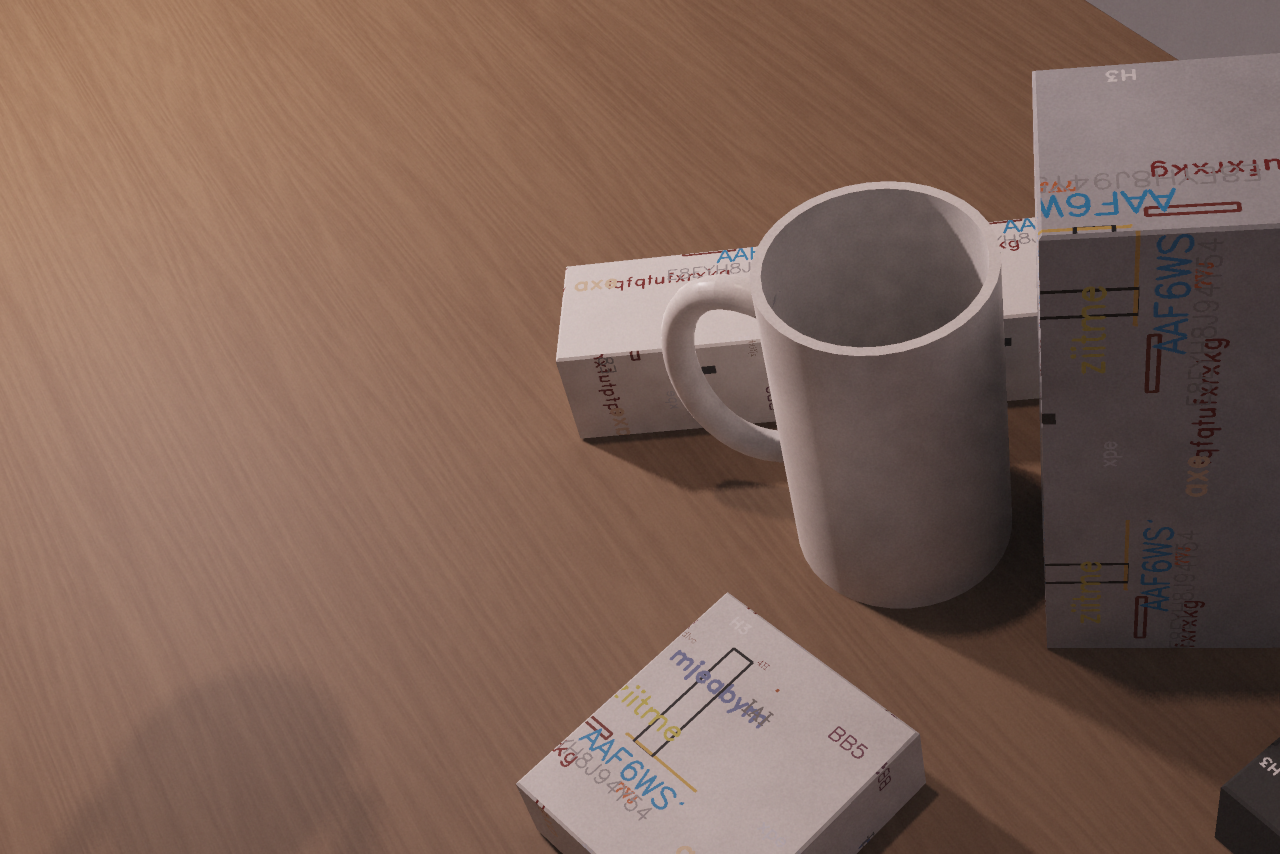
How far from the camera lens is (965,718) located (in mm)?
487

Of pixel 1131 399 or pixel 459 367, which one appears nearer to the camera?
pixel 1131 399

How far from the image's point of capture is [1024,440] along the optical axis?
0.549 metres

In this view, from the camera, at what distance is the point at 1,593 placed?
1.929 feet

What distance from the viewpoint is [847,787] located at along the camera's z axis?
0.449 meters

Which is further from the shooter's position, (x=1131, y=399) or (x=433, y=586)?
(x=433, y=586)

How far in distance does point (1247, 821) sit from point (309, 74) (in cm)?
50.9

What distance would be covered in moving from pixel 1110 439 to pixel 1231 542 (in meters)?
0.053

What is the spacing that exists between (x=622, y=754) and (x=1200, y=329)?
0.618 feet

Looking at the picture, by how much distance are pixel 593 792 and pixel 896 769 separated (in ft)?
0.265

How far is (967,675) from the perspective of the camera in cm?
49.6

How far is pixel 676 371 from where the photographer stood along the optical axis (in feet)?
1.691

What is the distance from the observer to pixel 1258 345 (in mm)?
395

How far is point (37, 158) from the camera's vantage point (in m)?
0.754

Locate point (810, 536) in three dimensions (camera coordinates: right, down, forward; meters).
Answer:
(0.051, 0.033, 0.515)

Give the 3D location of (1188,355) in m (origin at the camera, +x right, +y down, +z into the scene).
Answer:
(0.127, -0.017, 0.401)
